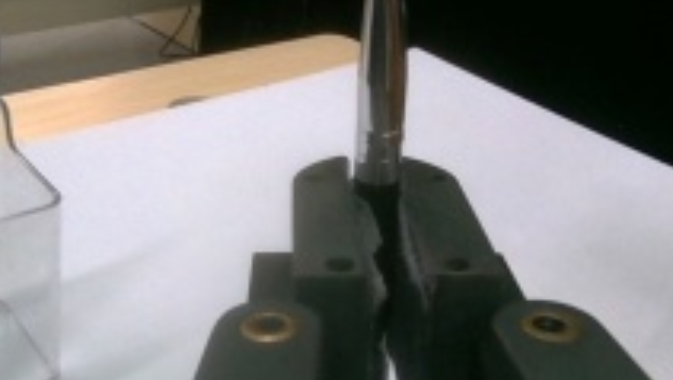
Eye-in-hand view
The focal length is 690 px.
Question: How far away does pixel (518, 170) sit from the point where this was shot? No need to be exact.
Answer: 50 cm

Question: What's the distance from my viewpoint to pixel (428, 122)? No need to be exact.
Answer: 54 cm

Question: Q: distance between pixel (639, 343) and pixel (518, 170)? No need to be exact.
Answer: 17 cm

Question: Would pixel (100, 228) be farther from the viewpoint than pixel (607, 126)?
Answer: no

